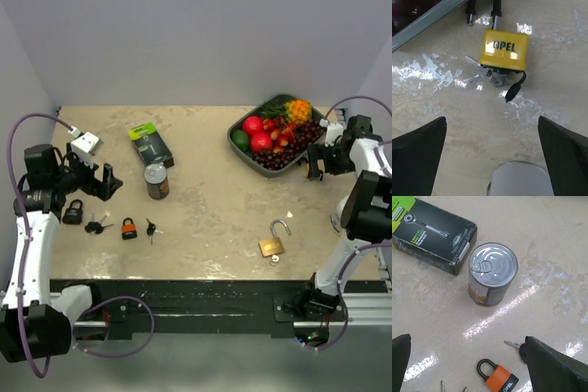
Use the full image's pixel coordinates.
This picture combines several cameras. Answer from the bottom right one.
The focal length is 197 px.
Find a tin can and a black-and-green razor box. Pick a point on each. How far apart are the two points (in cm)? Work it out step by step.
Tin can: at (492, 273), depth ≈ 29.3 cm
Black-and-green razor box: at (424, 227), depth ≈ 37.0 cm
Difference in the image plane ≈ 15.8 cm
Depth difference = 37.0 - 29.3 = 7.7 cm
Straight-line distance = √(difference in the image plane² + depth difference²) = √(15.8² + 7.7²) = 17.6 cm
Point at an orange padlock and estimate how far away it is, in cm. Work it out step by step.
Location: (500, 380)
Edges: (477, 364), (511, 390)
Apparent span = √((511 - 477)² + (390 - 364)²) = 43 px
True span ≈ 7.2 cm
Distance from the camera = focal length · true span / apparent span = 197 · 7.2 / 43 = 33.0 cm
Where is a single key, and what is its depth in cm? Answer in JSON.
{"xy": [514, 344], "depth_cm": 36.8}
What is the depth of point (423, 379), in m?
0.345
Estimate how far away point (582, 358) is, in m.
0.370
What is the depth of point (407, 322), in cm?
37.2
